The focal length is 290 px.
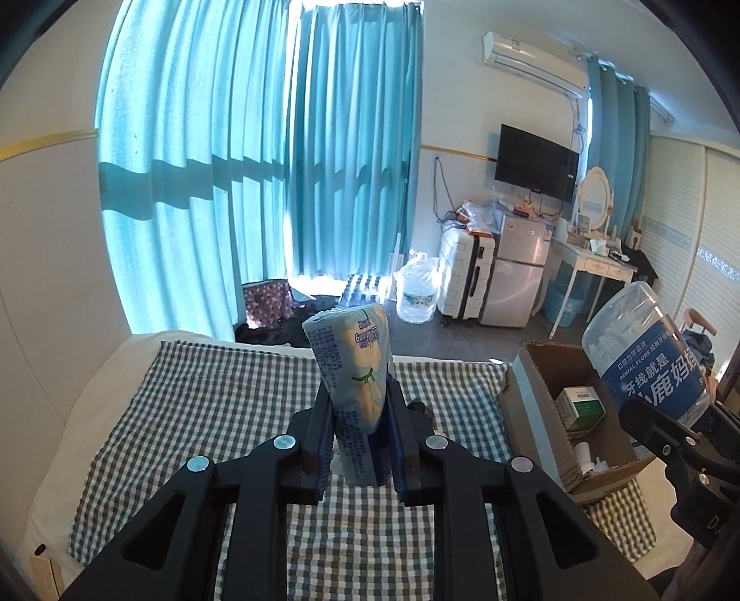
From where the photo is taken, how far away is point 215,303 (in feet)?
3.794

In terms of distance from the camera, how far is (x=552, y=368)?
46.3 cm

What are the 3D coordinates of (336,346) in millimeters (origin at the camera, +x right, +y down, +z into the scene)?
(-7, 10, 94)

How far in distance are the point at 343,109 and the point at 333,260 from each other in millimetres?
1187

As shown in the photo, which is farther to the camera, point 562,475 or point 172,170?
point 172,170

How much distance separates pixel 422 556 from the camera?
0.928 ft

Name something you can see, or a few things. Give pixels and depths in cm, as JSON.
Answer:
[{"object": "bed", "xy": [194, 407], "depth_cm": 47.1}, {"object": "upright tissue pack", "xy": [353, 383], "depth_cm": 9.5}]

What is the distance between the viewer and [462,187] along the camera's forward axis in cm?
178.6

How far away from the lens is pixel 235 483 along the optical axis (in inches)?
2.52

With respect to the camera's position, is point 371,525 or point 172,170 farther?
point 172,170

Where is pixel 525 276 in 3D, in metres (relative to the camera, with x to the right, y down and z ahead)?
(1.126, -0.272, 1.675)

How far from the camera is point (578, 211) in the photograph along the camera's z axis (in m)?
1.612

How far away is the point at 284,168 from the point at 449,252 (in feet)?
4.186

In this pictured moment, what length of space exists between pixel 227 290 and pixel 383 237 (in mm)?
1235

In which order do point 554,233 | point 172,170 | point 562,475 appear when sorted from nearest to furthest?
point 562,475 → point 172,170 → point 554,233

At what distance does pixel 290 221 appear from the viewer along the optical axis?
2.019m

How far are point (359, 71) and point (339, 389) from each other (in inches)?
87.74

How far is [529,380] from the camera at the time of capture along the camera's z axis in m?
0.397
